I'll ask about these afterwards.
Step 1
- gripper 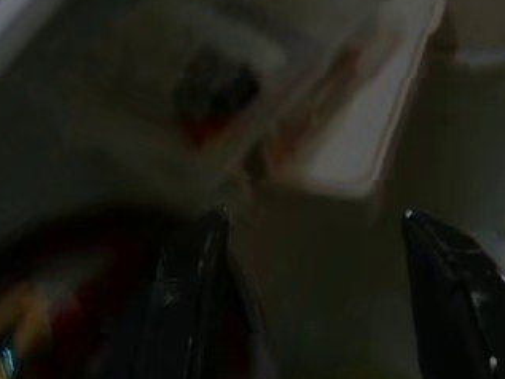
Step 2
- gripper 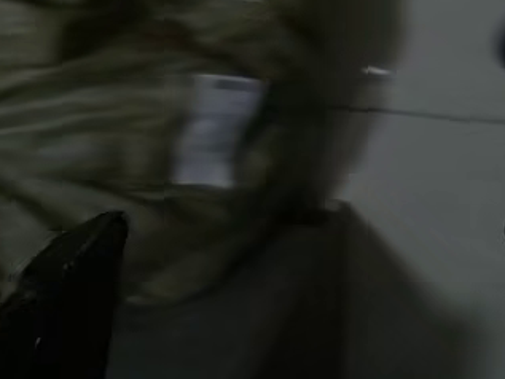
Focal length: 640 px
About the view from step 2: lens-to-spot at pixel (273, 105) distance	70.4 centimetres
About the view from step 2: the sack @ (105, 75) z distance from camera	60.7 centimetres
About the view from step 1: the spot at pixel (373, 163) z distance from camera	30.6 centimetres
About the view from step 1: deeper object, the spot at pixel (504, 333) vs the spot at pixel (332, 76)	The spot at pixel (332, 76)
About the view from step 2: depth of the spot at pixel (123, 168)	66.6 centimetres
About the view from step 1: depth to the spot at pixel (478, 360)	7.6 centimetres
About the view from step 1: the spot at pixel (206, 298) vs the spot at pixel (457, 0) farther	The spot at pixel (457, 0)
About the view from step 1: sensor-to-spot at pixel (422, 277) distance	9.7 centimetres
